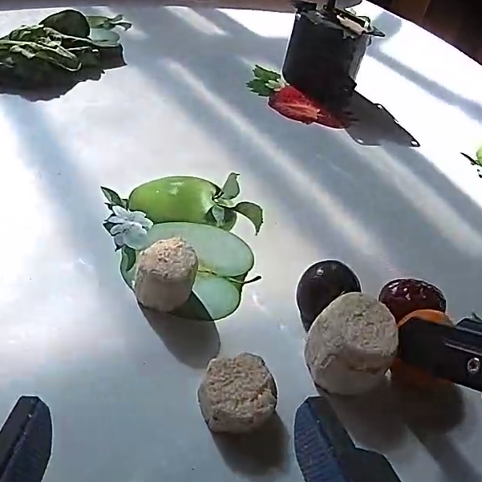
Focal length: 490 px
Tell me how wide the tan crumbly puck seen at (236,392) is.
Approximately 0.027 metres
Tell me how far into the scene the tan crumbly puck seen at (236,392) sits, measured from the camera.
Approximately 0.157 metres
